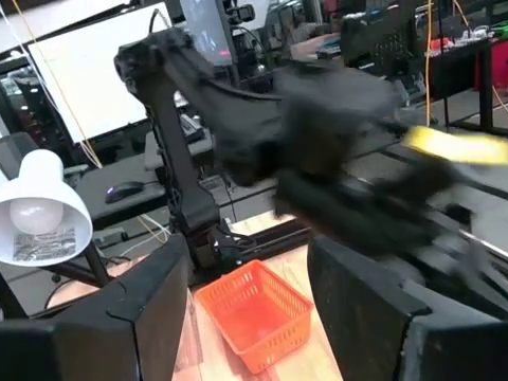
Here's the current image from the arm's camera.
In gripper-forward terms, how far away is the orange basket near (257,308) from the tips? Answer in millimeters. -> approx. 333 millimeters
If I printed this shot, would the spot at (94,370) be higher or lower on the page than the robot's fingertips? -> lower
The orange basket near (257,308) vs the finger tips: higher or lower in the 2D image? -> lower
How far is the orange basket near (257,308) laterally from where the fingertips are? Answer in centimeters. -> 4.6 centimeters to the right
